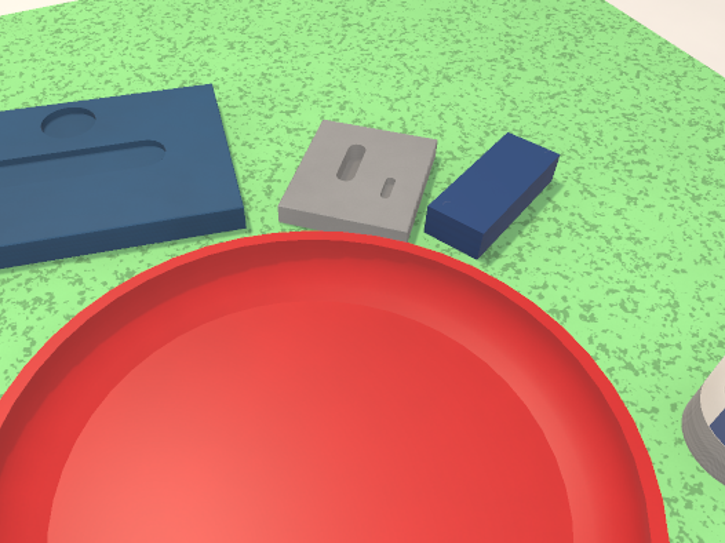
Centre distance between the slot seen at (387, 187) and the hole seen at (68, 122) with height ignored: 6.2 inches
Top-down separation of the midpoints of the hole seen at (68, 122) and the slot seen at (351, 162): 5.4 inches
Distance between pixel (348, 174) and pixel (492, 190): 2.7 inches
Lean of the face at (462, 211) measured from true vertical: 90°
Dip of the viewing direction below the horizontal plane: 46°
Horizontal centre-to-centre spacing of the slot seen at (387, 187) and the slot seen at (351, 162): 0.9 inches
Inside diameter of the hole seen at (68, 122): 1.0 inches
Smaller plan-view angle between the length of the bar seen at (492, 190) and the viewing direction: 35°
